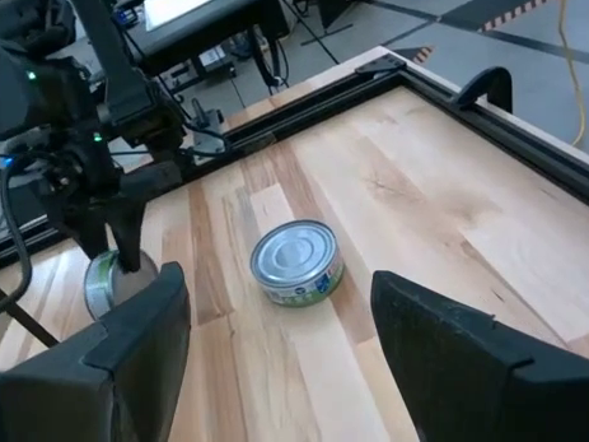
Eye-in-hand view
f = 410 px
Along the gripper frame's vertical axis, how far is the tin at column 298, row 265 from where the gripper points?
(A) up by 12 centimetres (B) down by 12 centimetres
B
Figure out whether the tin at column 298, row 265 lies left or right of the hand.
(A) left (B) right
B
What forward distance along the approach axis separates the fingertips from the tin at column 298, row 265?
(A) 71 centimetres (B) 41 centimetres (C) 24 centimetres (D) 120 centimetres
C
